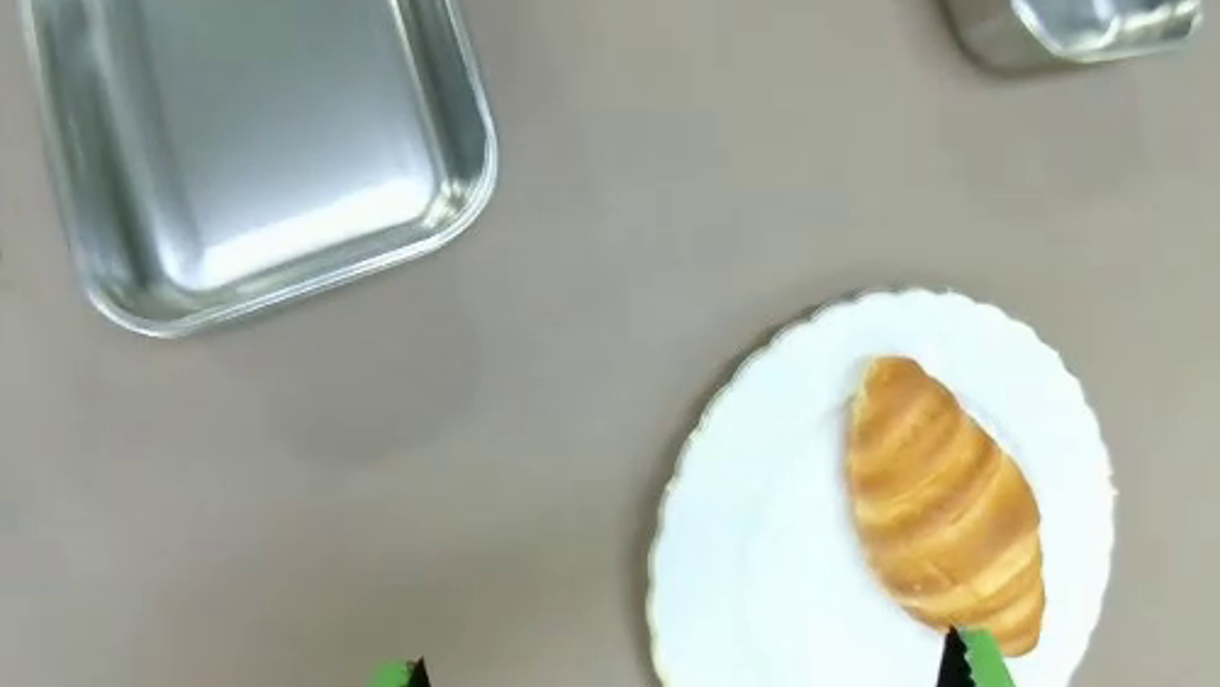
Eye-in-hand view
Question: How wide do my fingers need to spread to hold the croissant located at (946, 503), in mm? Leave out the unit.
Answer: 70

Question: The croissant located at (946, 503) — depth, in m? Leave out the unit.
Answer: 0.307

